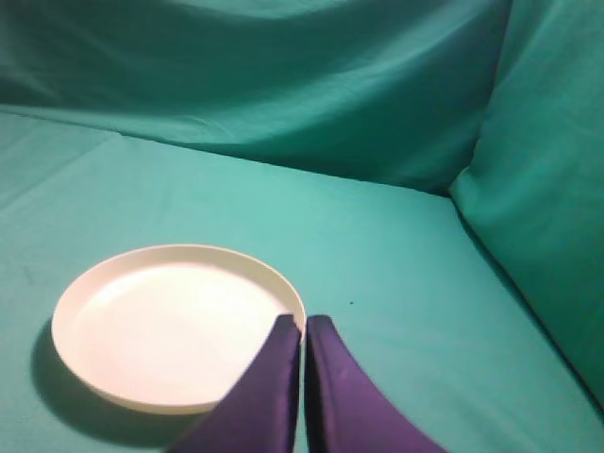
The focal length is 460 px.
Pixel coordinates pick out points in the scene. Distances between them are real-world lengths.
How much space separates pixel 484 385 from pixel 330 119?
1.476 ft

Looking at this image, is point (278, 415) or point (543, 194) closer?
point (278, 415)

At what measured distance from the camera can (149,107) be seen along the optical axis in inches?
28.96

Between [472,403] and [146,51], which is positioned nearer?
[472,403]

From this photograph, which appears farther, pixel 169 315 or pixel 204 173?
pixel 204 173

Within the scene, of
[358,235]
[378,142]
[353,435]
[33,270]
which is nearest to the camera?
[353,435]

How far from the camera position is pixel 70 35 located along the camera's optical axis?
69.6 centimetres

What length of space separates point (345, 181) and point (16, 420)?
515mm

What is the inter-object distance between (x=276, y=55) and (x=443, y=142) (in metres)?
0.284

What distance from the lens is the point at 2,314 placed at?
354 millimetres

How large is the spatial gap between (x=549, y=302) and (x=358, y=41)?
422mm

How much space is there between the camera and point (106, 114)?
0.745 metres

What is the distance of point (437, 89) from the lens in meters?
0.674

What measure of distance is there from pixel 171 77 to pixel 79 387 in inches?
20.21

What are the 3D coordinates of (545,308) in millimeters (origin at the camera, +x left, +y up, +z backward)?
(-225, -92, -436)

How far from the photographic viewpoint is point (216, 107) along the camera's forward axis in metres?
0.723

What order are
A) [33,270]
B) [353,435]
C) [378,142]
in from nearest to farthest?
[353,435] → [33,270] → [378,142]

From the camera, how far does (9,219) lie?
0.470 meters

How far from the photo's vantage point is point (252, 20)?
65.7cm

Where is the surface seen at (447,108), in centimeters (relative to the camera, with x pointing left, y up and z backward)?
(-21.2, 15.0, -68.6)

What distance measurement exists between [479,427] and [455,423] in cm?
1.7

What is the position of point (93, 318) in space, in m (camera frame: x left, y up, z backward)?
(0.164, -0.085, -0.363)

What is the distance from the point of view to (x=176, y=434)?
29.2cm
